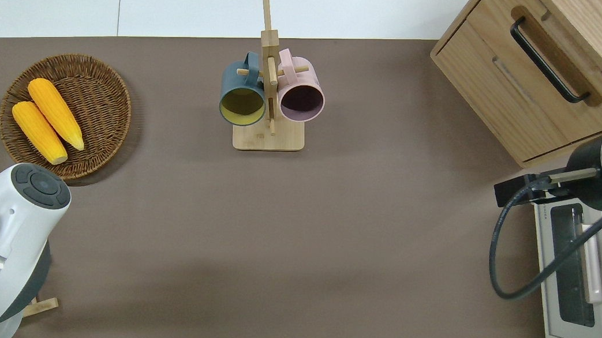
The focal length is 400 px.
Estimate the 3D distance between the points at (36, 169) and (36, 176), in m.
0.012
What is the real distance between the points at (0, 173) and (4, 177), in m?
0.017
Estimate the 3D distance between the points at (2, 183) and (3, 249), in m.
0.074
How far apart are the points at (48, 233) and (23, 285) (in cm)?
6.6
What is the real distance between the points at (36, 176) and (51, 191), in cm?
2.4
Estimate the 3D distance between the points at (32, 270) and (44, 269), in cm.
2.2
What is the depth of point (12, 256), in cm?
41.9
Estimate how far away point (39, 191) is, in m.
0.449
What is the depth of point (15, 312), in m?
0.429
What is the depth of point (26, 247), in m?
0.432
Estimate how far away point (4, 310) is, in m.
0.412
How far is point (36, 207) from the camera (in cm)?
44.0
